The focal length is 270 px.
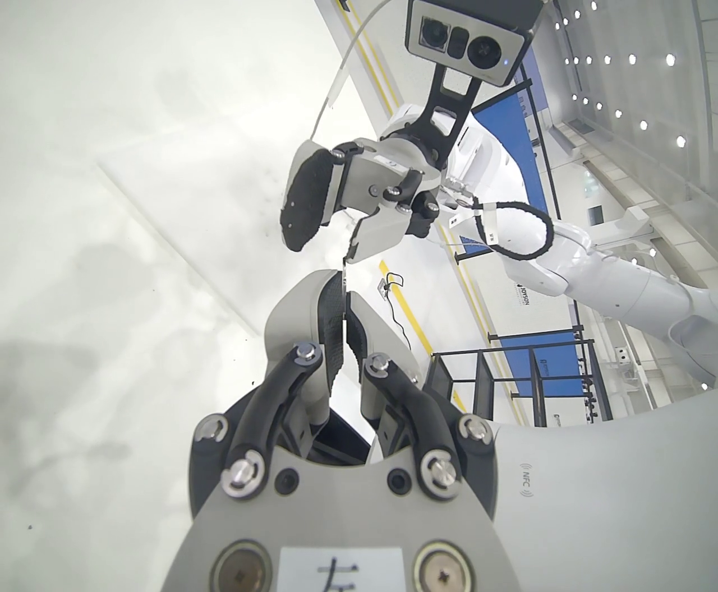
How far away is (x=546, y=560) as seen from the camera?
25.2 centimetres

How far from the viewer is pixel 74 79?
0.178 meters

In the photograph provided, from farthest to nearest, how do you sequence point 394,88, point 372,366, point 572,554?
point 394,88, point 572,554, point 372,366

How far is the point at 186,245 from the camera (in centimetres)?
23.6

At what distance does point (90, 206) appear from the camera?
182 millimetres

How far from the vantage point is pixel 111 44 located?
201mm

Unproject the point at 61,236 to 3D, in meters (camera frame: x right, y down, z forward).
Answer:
(-0.193, -0.040, 0.167)

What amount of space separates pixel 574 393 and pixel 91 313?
11.858 feet

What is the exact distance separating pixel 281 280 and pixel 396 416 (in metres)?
0.265

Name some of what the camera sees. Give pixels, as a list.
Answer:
- thin key (344, 278)

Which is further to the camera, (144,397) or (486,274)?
(486,274)

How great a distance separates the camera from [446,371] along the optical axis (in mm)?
2340

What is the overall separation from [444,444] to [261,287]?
26.4cm

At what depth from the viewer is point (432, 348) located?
234.2cm

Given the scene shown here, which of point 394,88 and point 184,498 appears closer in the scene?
point 184,498

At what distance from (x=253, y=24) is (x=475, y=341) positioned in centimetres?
388.3

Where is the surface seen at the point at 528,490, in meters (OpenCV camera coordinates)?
(0.212, 0.230, 0.299)

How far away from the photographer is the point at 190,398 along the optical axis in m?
0.220
